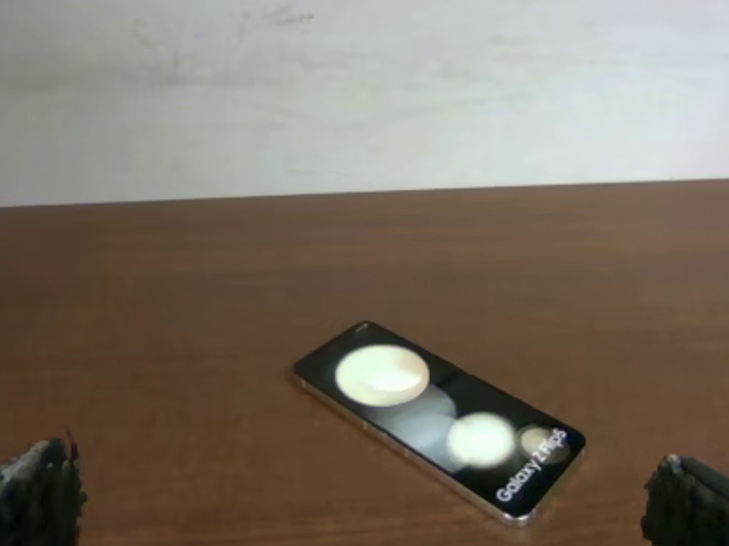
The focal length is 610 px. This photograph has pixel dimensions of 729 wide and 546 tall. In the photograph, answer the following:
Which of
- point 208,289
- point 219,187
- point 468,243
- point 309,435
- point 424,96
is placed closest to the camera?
point 309,435

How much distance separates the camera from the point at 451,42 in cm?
55.1

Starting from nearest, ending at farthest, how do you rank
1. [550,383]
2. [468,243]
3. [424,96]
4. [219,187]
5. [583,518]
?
[583,518] → [550,383] → [468,243] → [424,96] → [219,187]

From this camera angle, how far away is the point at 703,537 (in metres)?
0.08

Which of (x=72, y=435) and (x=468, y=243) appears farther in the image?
(x=468, y=243)

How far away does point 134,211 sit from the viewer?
1.985ft

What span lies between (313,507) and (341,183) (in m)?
0.38

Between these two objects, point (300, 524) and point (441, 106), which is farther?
point (441, 106)

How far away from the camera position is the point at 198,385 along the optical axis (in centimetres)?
37.9

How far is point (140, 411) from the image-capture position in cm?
36.1

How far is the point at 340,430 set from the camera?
343 mm

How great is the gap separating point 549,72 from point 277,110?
0.842 feet

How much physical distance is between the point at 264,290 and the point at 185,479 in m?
0.18

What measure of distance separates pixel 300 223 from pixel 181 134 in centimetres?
14.5

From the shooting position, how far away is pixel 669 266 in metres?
0.48

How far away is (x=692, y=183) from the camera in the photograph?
0.62 m

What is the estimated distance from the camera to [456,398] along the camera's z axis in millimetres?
353

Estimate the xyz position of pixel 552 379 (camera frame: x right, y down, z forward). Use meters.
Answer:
(0.115, 0.065, 0.372)

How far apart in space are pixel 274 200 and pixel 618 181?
35.4 cm

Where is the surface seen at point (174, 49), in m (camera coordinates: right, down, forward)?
(-0.170, -0.199, 0.546)

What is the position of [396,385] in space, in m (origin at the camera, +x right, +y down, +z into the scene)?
(0.019, 0.067, 0.365)

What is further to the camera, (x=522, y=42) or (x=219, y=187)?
(x=219, y=187)

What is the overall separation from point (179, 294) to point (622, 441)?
324mm
